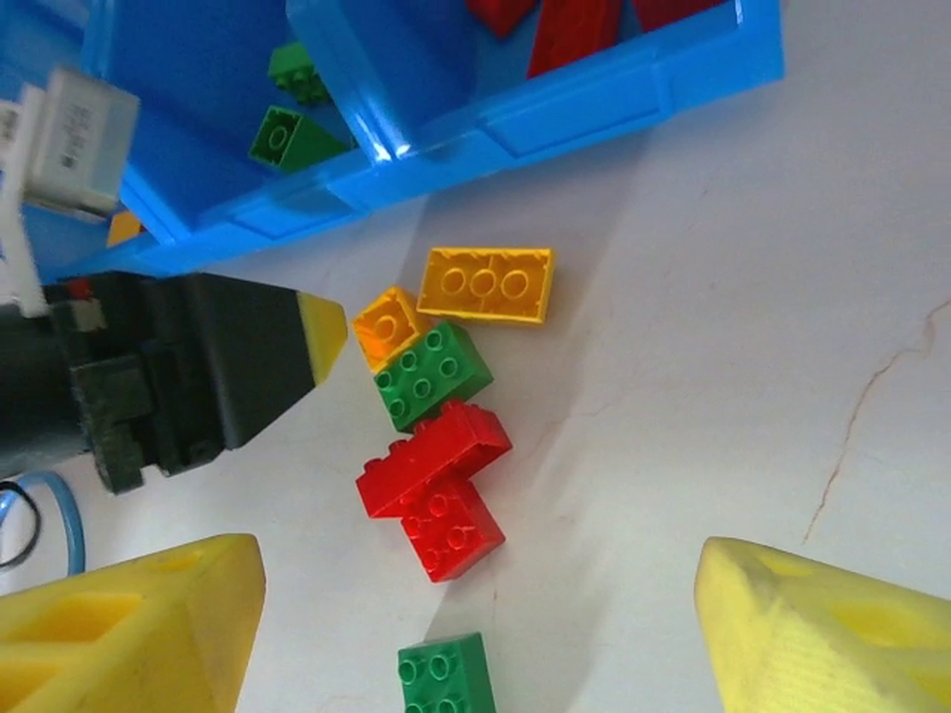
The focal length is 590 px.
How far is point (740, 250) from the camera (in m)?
0.229
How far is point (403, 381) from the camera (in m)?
0.272
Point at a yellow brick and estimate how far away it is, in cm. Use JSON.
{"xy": [470, 282], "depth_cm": 26.5}
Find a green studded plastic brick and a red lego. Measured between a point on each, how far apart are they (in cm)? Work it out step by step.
Green studded plastic brick: at (440, 370), depth ~ 25.9 cm
Red lego: at (575, 28), depth ~ 26.1 cm
Offset in the image plane ~ 16.5 cm
Depth offset = 26.1 - 25.9 = 0.2 cm
Total distance = sqrt(offset in the image plane**2 + depth offset**2) = sqrt(16.5**2 + 0.2**2) = 16.5 cm
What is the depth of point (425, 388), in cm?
26.5
